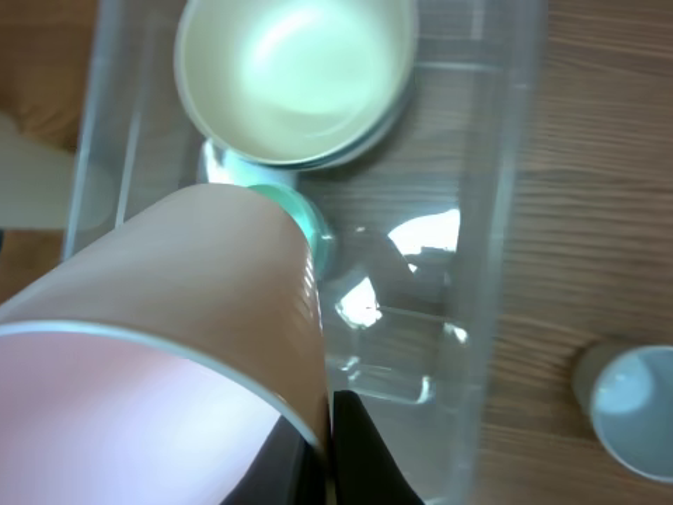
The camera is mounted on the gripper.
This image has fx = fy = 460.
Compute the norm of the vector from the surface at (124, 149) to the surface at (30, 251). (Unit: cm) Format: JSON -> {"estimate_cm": 22.9}
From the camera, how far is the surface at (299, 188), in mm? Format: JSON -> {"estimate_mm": 405}
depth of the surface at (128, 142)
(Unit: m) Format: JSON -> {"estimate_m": 0.333}
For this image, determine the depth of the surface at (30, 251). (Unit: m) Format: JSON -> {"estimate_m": 0.468}
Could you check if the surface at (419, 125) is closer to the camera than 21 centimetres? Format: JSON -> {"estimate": false}
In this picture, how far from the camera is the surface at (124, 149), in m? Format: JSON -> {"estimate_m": 0.331}
